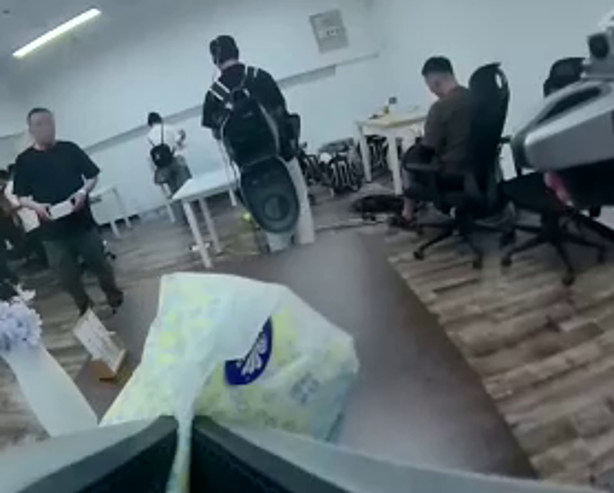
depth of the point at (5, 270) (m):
2.2
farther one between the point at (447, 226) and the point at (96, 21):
point at (96, 21)
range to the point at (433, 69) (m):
2.1
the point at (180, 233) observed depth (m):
4.0
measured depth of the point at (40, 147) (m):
1.7
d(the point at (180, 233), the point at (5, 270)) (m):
2.2
